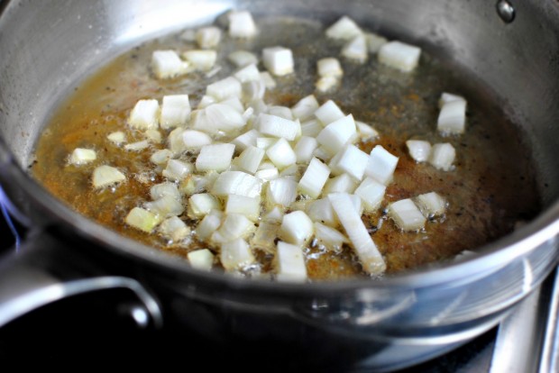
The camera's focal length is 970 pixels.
Question: Range to the white onion piece at pixel (357, 233)? (in millimetres) Just the number.
Answer: 402

